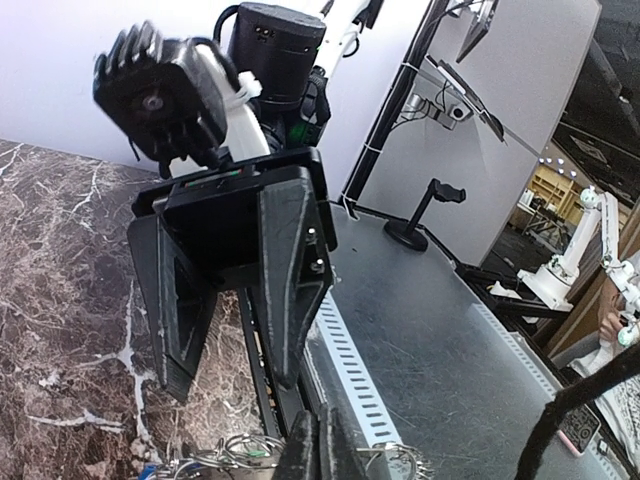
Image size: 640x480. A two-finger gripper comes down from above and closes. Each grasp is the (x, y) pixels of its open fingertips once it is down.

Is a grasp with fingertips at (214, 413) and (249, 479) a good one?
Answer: Yes

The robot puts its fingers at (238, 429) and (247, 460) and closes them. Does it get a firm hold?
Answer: Yes

